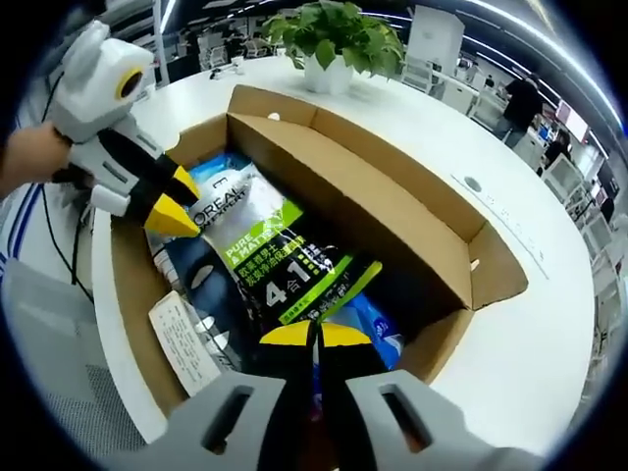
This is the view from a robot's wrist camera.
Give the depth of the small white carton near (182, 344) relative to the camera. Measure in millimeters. It's about 87 mm away.
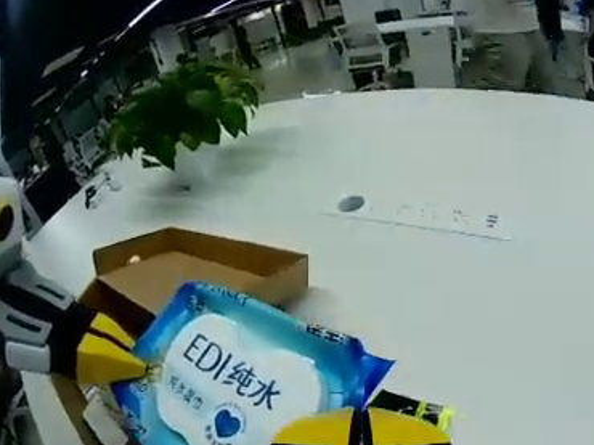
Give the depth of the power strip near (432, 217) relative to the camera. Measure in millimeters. It's about 426 mm away.
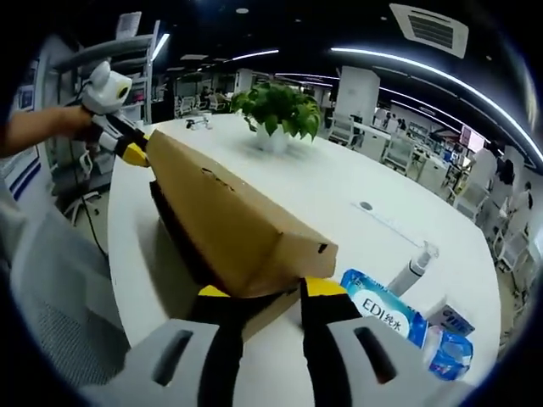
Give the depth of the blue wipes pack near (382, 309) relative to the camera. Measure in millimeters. It's about 175 mm away.
